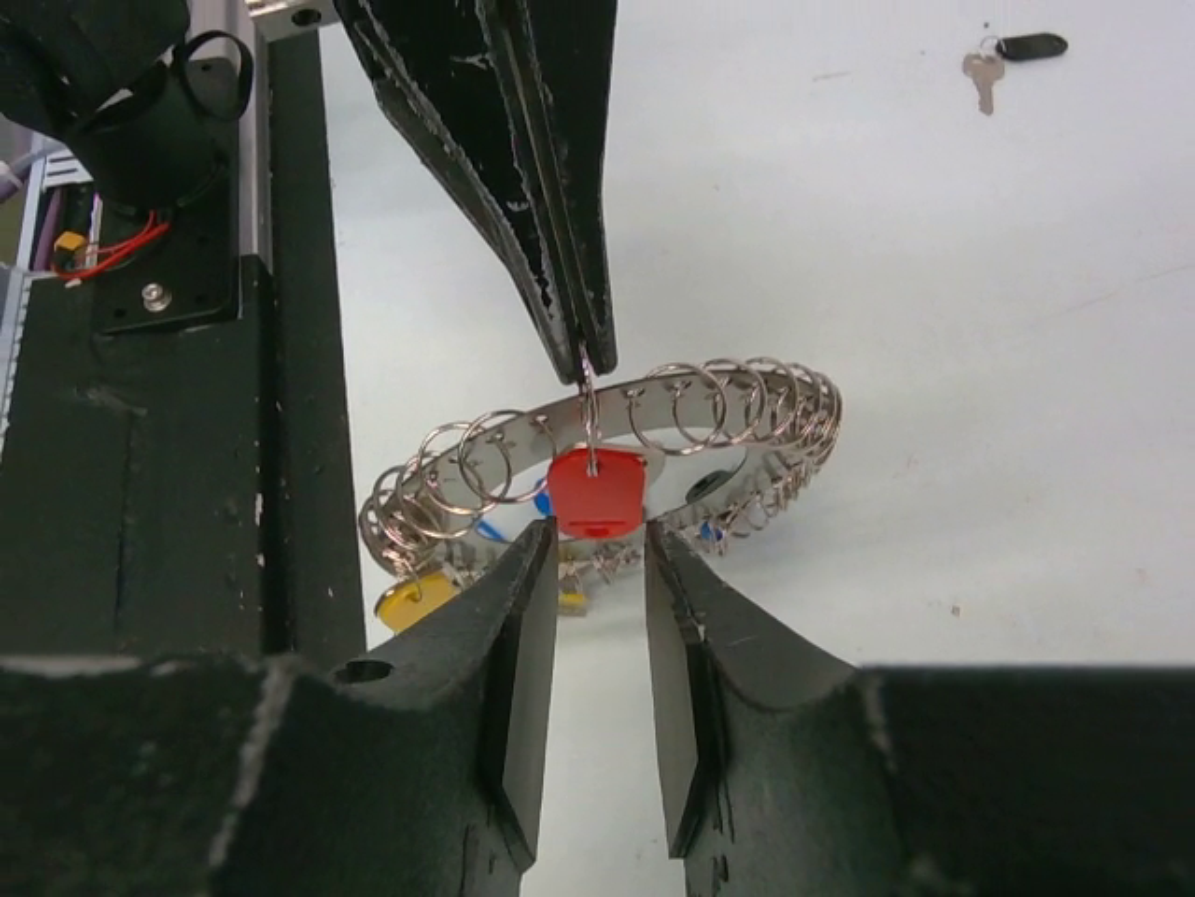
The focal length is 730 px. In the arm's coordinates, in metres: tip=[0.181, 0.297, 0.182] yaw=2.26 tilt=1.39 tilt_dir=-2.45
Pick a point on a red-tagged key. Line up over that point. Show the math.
Red-tagged key: at (600, 505)
Where the gripper would land: (600, 691)
Error right in the image ≈ 0.000 m
Error up in the image ≈ 0.014 m
Image right, in the arm's axes = (cos(yaw), sin(yaw)) = (cos(2.26), sin(2.26)) = (-0.636, 0.772)
Image up, in the arm's axes = (-sin(yaw), cos(yaw)) = (-0.772, -0.636)
Move = error right · image right + error up · image up = 0.000 · (-0.636, 0.772) + 0.014 · (-0.772, -0.636) = (-0.011, -0.009) m
Target = tip + move = (0.181, 0.297) + (-0.011, -0.009) = (0.170, 0.288) m
Length of the move = √((-0.011)² + (-0.009)²) = 0.014 m
Already lined up (within 0.02 m)? 0.014 < 0.02, so yes
